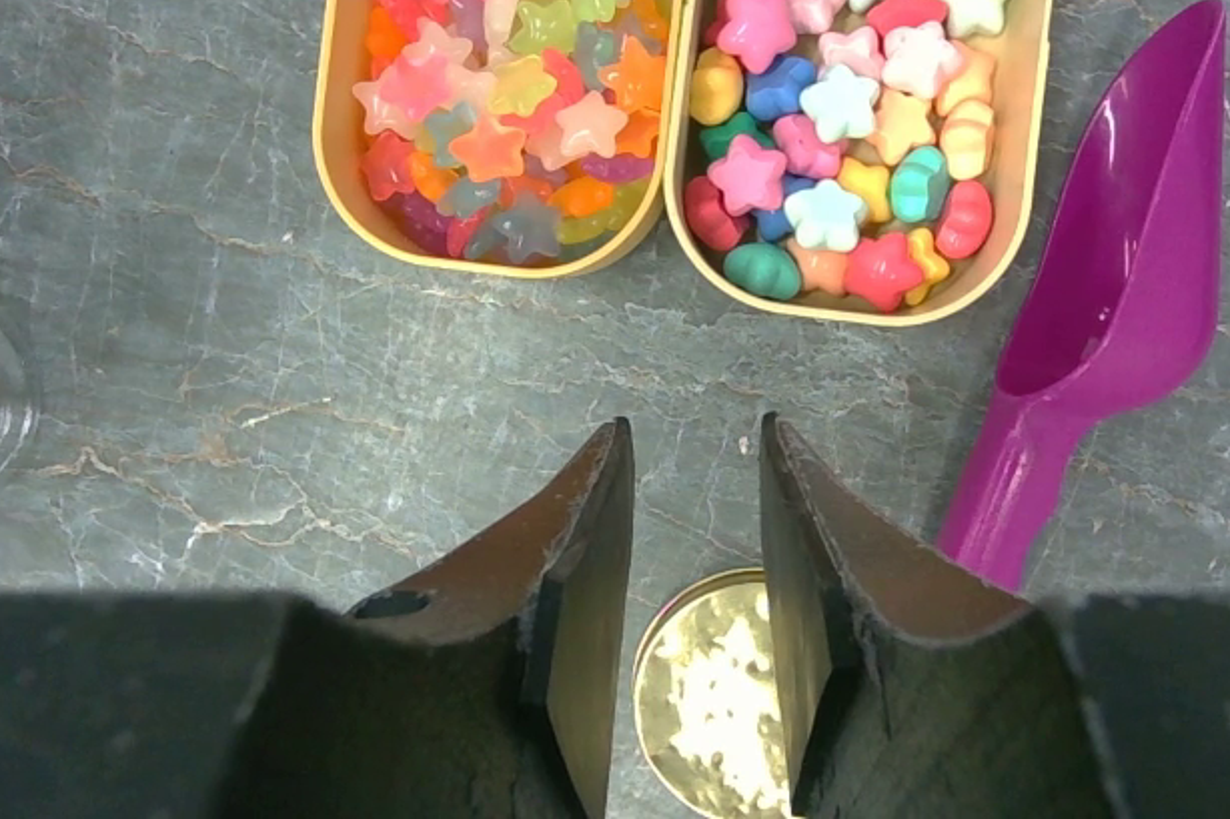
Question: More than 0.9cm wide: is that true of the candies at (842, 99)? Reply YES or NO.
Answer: YES

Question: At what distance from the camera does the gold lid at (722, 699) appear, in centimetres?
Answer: 27.9cm

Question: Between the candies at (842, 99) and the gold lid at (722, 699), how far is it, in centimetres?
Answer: 19.1cm

